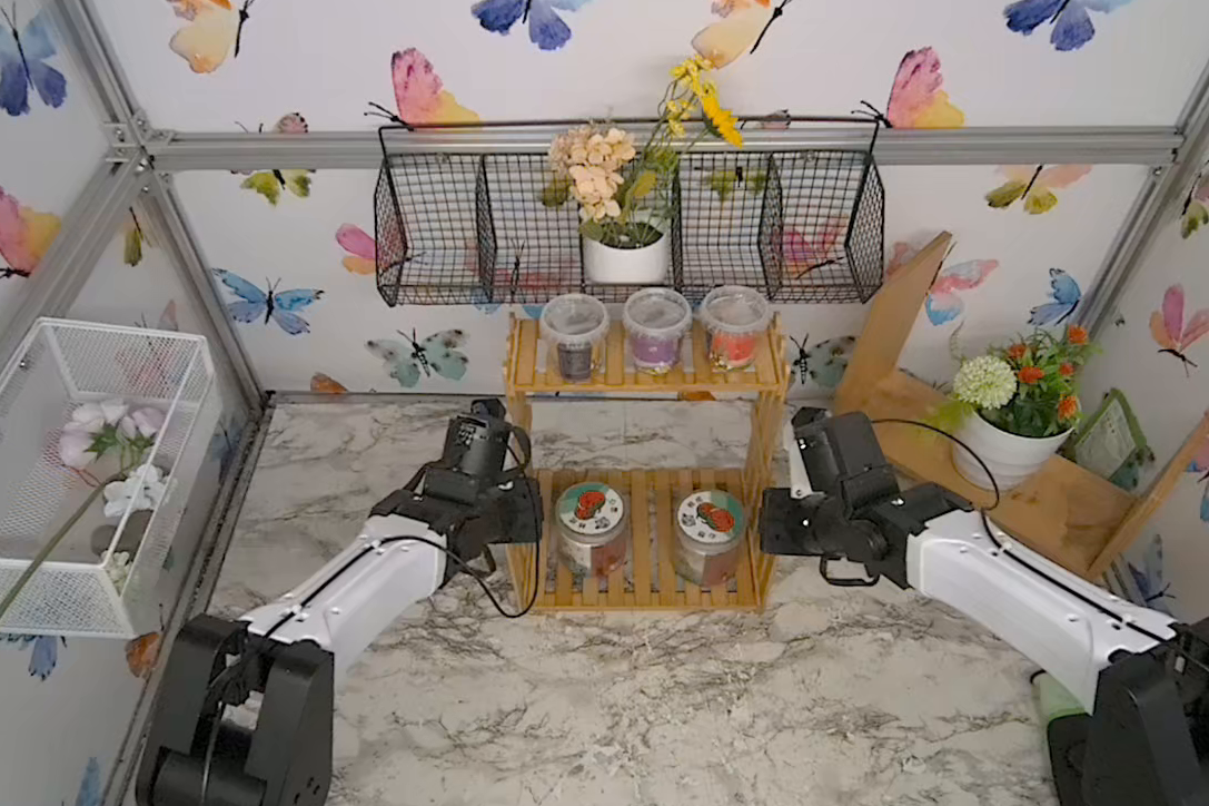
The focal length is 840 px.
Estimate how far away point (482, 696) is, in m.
0.942
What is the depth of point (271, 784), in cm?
46.9
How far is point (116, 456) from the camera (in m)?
0.753
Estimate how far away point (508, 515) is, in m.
0.822
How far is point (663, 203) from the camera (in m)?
0.922
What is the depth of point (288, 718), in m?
0.470
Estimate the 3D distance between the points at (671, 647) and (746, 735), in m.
0.132
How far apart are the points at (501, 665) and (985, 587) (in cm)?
56.6
